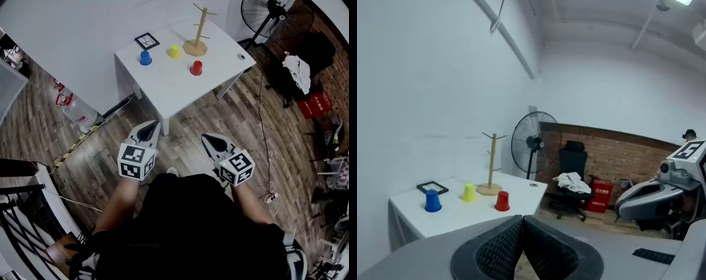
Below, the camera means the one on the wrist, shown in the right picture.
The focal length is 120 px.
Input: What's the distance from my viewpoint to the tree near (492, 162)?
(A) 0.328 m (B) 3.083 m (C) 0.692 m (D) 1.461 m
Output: (C)
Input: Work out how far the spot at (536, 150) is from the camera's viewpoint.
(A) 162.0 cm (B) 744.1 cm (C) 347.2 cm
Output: (A)
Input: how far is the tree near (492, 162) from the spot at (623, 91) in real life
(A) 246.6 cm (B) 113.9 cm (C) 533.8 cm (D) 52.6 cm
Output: (A)
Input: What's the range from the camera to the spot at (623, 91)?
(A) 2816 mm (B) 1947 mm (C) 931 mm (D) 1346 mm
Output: (B)
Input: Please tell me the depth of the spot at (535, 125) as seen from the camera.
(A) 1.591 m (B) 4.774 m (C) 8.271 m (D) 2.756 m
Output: (A)
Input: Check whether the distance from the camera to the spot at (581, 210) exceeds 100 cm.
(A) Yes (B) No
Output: (A)
